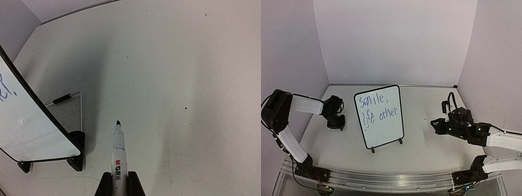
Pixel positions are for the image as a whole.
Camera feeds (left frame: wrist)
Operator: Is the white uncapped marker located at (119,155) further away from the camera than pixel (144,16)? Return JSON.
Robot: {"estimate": false}
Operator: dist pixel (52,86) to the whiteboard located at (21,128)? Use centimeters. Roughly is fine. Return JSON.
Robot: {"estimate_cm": 21}
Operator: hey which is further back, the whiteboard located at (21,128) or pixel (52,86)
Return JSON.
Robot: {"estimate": "pixel (52,86)"}
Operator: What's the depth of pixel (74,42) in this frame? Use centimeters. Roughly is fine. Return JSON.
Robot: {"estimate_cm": 47}
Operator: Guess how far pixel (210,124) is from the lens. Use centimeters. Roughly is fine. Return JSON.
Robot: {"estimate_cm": 23}
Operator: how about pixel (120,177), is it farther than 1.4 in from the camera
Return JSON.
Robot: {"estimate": true}
